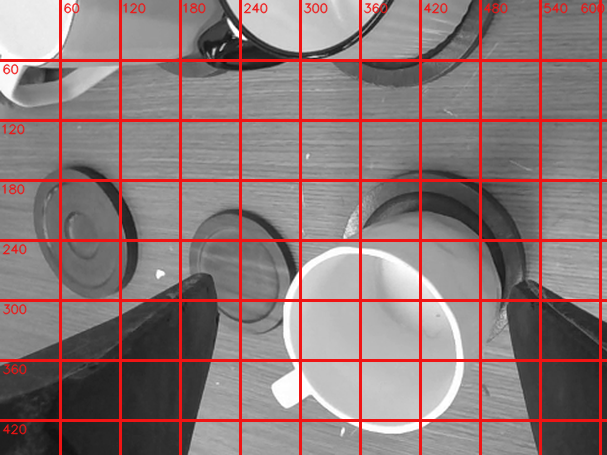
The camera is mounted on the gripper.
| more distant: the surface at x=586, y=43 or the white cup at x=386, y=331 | the white cup at x=386, y=331 |
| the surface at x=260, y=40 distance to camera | 21.8 centimeters |
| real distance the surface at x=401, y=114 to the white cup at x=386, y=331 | 12.6 centimeters |
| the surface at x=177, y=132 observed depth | 39.6 centimeters |
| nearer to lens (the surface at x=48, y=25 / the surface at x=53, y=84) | the surface at x=48, y=25 |
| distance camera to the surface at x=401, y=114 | 30.3 centimeters |
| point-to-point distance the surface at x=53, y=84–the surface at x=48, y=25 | 6.7 centimeters |
